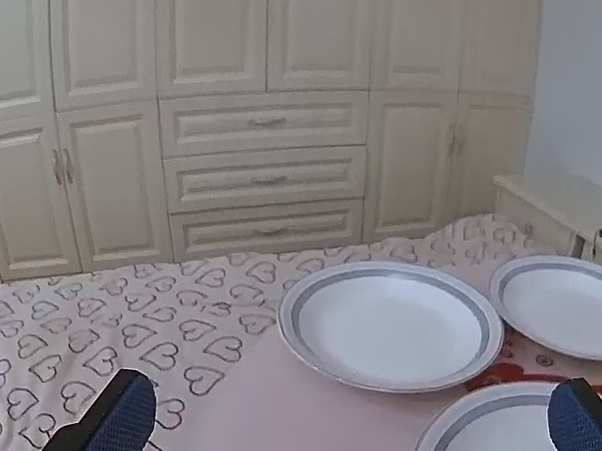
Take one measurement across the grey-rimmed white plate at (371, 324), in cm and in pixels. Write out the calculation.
Real size ≈ 20.2 cm
Edges: (279, 316), (502, 337)
Size in pixels = sqrt((502 - 279)^2 + (337 - 316)^2) = 224 px
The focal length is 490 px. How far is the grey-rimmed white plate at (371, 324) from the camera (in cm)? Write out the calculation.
Depth = focal length * real size / size in pixels = 490 * 20.2 / 224 = 44.2 cm
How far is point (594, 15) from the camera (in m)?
1.586
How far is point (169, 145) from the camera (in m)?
1.681
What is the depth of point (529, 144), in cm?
211.3
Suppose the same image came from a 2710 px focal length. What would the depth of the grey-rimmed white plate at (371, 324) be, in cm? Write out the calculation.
Depth = focal length * real size / size in pixels = 2710 * 20.2 / 224 = 244.4 cm
